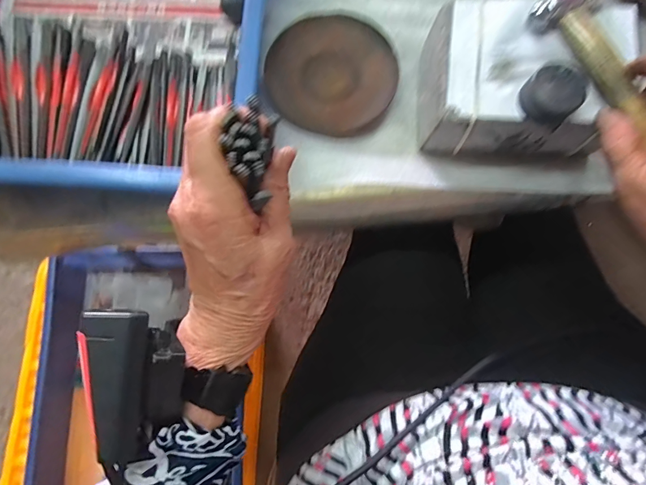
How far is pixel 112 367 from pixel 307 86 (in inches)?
11.00

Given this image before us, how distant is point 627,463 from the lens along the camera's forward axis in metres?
0.219

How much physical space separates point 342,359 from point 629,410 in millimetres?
255

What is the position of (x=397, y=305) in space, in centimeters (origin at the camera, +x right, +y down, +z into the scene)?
(8.3, 7.2, 44.7)

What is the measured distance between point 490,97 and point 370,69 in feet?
0.366

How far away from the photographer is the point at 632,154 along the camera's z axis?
0.881 feet

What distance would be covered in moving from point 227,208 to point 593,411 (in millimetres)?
278

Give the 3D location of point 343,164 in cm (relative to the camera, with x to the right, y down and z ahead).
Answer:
(1.6, -6.5, 32.9)

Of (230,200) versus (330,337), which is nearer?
(230,200)

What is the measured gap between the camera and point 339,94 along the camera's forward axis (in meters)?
0.356

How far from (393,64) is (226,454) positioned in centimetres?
33.0

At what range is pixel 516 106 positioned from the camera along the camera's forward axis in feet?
0.972

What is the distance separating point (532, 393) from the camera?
28.8 centimetres

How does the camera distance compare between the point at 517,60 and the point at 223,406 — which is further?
the point at 517,60

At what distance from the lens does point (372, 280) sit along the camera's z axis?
0.452m

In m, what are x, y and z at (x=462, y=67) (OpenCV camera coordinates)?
(0.103, -0.130, 0.300)

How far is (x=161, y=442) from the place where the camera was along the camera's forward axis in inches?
7.43

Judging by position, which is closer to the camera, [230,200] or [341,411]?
[230,200]

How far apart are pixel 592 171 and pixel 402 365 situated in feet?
0.860

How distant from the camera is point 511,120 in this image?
0.977 ft

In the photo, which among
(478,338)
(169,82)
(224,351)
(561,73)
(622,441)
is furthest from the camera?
(478,338)

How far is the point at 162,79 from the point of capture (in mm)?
314

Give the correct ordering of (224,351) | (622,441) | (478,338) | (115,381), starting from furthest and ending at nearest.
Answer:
1. (478,338)
2. (622,441)
3. (224,351)
4. (115,381)
